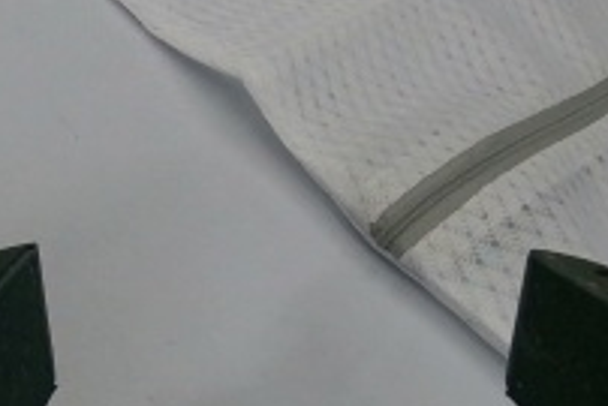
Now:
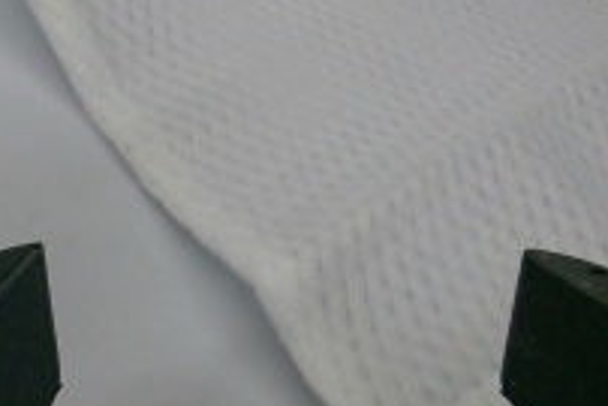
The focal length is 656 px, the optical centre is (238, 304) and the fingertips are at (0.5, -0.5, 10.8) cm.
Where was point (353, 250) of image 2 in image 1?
[319, 60]
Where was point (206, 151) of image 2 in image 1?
[199, 11]
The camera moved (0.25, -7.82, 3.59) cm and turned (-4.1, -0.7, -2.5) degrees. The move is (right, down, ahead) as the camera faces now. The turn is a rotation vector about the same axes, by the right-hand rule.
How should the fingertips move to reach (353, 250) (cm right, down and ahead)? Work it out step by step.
Same point in image 1: (319, 60)
Lens distortion: small
Without the rotation = (319, 60) rotated by (4.1, 0.7, 2.5) degrees = (342, 9)
Parallax in y = 9 - 250 = -241 px
Pixels from centre = 9 - 304 = -295 px
Depth = (focal length * move down - pixels from centre * move ahead) / parallax = (656 * (-7.82) - (-295) * 3.59) / (-241) = (-5129.92 - (-1059.05)) / (-241) = -4070.87 / (-241) = 16.9 cm
Right of the camera = (x - centre x) * depth / focal length = (353 - 238) * 16.9 / 656 = 3.0 cm
Down from the camera = (y - centre y) * depth / focal length = (250 - 304) * 16.9 / 656 = -1.4 cm
Offset = (right, down, depth) - fingertips = (3.0, -1.4, 16.9) - (0.5, -0.5, 10.8) = (2.5, -0.9, 6.1) cm
Would the fingertips close on that exact spot? no
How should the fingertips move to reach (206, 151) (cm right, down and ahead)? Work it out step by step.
Same point in image 1: (199, 11)
Lens distortion: small
Without the rotation = (199, 11) rotated by (4.1, 0.7, 2.5) degrees = (220, -48)
Parallax in y = -48 - 151 = -199 px
Pixels from centre = -48 - 304 = -352 px
Depth = (focal length * move down - pixels from centre * move ahead) / parallax = (656 * (-7.82) - (-352) * 3.59) / (-199) = (-5129.92 - (-1263.68)) / (-199) = -3866.24 / (-199) = 19.4 cm
Right of the camera = (x - centre x) * depth / focal length = (206 - 238) * 19.4 / 656 = -0.9 cm
Down from the camera = (y - centre y) * depth / focal length = (151 - 304) * 19.4 / 656 = -4.5 cm
Offset = (right, down, depth) - fingertips = (-0.9, -4.5, 19.4) - (0.5, -0.5, 10.8) = (-1.4, -4.0, 8.6) cm
Would the fingertips close on that exact spot? no
